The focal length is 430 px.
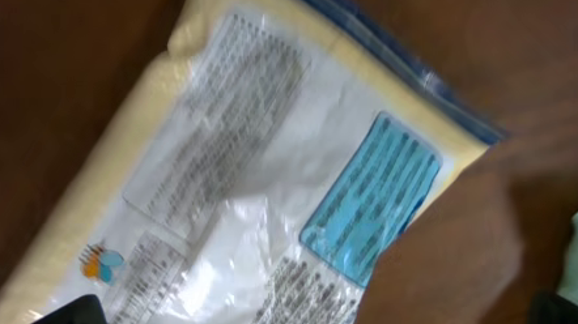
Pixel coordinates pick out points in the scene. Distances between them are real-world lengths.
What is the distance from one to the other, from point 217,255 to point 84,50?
102 millimetres

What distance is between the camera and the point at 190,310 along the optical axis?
0.557 feet

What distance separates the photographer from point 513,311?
19.0 cm

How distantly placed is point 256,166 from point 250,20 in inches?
2.12

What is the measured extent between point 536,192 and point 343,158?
9.8 centimetres

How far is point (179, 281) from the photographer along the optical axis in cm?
16.9

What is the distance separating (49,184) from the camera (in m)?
0.187

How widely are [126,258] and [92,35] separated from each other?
9.3 cm

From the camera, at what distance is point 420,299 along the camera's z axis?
0.624 feet

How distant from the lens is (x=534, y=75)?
0.597 ft

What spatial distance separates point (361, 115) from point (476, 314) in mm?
112

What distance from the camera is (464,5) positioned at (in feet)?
0.591

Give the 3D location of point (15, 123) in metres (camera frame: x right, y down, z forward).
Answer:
(-0.114, -0.016, 0.186)

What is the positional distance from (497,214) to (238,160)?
119 millimetres

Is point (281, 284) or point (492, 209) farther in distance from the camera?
point (492, 209)

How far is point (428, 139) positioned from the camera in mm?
159

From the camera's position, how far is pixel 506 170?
185 mm

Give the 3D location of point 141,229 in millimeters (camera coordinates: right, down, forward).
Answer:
(-57, 26, 169)

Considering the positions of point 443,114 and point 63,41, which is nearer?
point 443,114

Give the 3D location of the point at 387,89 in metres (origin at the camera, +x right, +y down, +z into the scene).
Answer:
(0.037, -0.027, 0.158)

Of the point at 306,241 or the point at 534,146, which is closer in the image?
the point at 306,241
